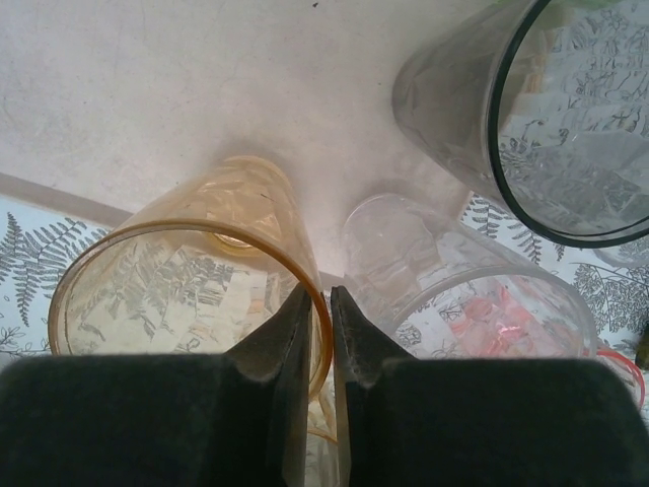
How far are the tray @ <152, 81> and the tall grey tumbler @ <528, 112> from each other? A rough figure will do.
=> Around 23 cm.
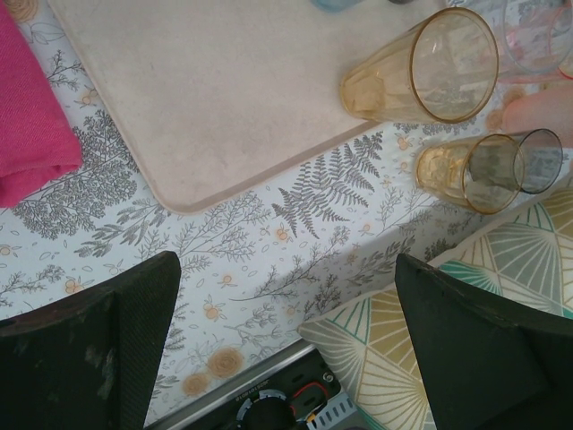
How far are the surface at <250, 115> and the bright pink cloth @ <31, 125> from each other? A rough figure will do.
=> Around 19 cm.
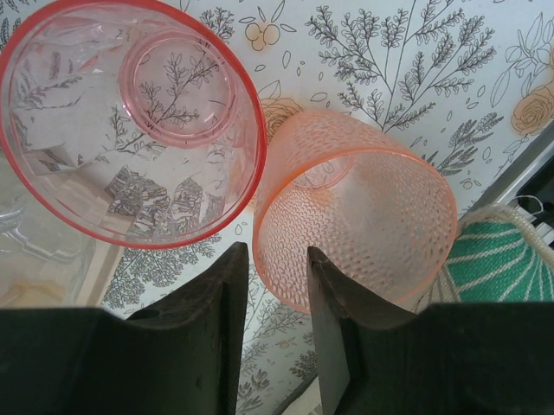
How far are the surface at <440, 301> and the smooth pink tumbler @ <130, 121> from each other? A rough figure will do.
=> Around 19 cm.
